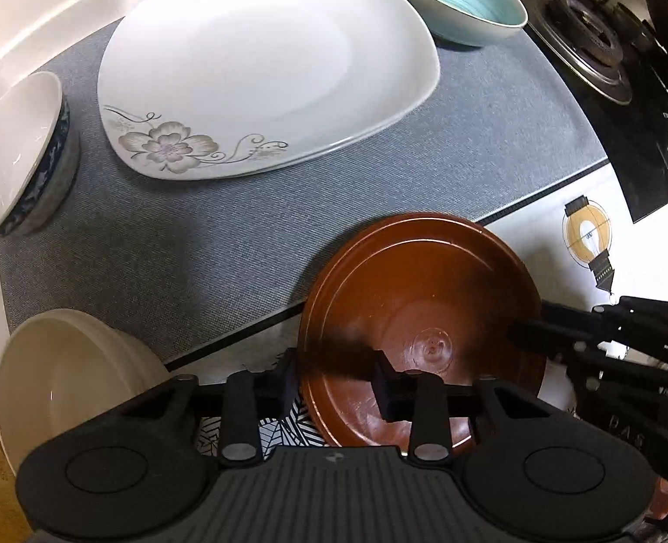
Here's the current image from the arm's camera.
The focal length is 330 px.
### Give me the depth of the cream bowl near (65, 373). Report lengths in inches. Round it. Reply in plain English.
Seen from the camera, the cream bowl near (65, 373) lies at a depth of 6 inches.

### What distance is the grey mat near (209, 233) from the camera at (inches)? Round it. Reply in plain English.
Looking through the camera, the grey mat near (209, 233) is about 7 inches away.

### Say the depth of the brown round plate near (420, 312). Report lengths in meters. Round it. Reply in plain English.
Seen from the camera, the brown round plate near (420, 312) lies at a depth of 0.17 meters.

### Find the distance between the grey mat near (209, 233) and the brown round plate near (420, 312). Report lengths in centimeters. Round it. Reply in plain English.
From the grey mat near (209, 233) to the brown round plate near (420, 312) it is 13 centimeters.

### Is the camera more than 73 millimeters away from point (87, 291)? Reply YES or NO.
YES

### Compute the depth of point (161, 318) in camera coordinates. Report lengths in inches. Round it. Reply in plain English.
The z-distance from the camera to point (161, 318) is 7 inches.

